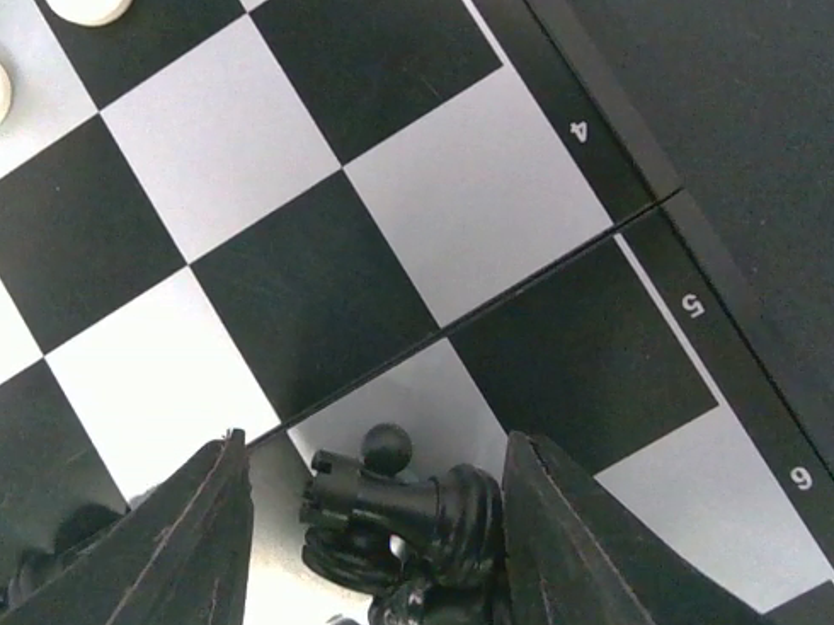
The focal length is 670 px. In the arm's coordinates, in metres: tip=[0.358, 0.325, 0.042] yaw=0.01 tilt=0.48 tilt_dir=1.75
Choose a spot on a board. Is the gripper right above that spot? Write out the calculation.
Board: pixel (308, 203)
Where the gripper would land: (378, 465)
Gap right in the picture ≈ -0.013 m
Gap up in the picture ≈ 0.039 m
Picture right, in the arm's axes = (cos(yaw), sin(yaw)) = (cos(0.01), sin(0.01)) = (1.000, 0.010)
Picture up, in the arm's axes = (-sin(yaw), cos(yaw)) = (-0.010, 1.000)
Move = gap right * picture right + gap up * picture up = -0.013 * (1.000, 0.010) + 0.039 * (-0.010, 1.000) = (-0.013, 0.039) m
Goal = tip + move = (0.358, 0.325) + (-0.013, 0.039) = (0.345, 0.364) m
Distance to move = sqrt((-0.013)^2 + 0.039^2) = 0.041 m
Lined up (within 0.02 m)? 0.041 >= 0.02, so no
